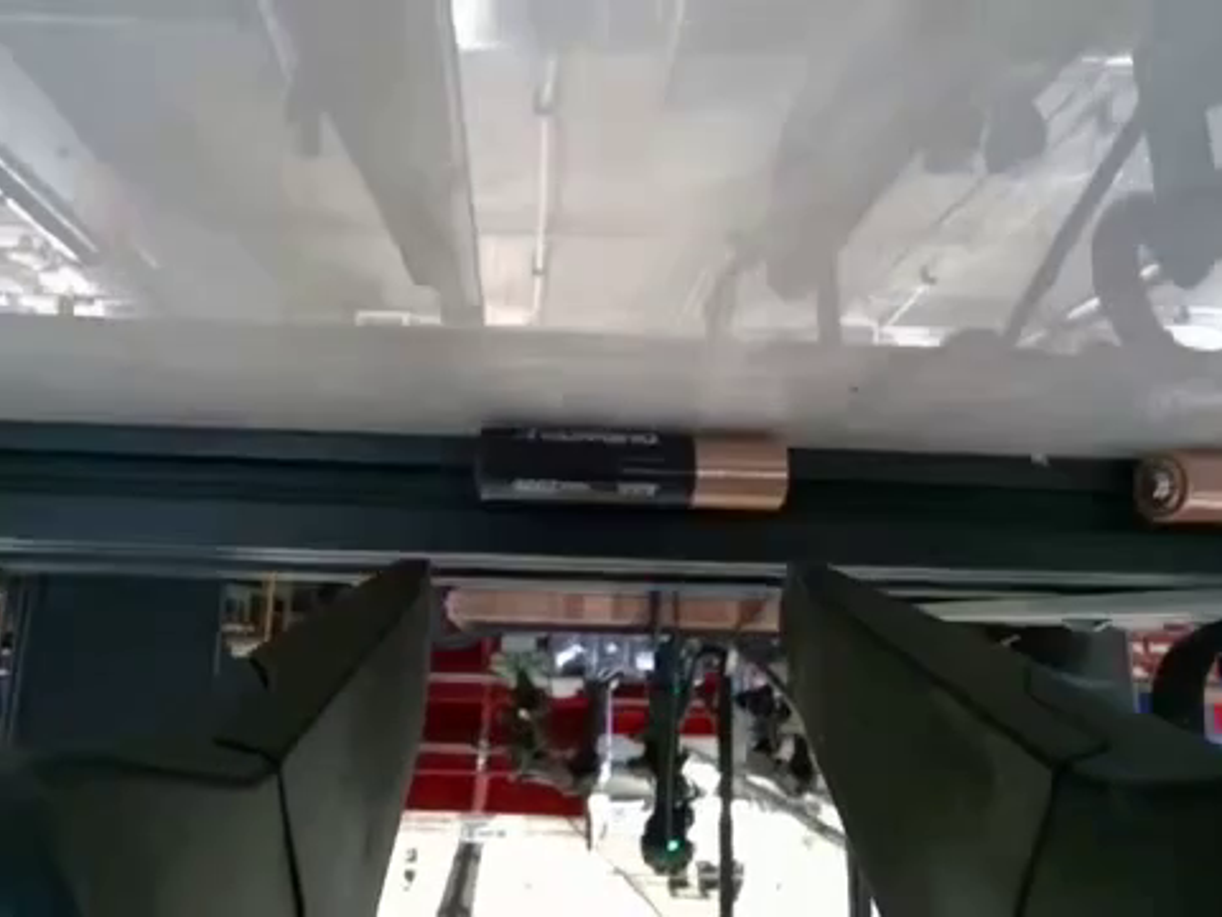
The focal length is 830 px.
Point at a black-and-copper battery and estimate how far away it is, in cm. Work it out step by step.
Location: (540, 462)
Edge pixels: (479, 462), (787, 474)
Size in pixels = √((787 − 479)² + (474 − 462)²) = 308 px
Physical size ≈ 4.4 cm
Depth = focal length × physical size ÷ size in pixels = 830 × 4.4 ÷ 308 = 11.9 cm
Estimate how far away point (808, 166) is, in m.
0.061
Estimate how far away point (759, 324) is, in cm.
8.7
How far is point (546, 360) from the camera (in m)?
0.100
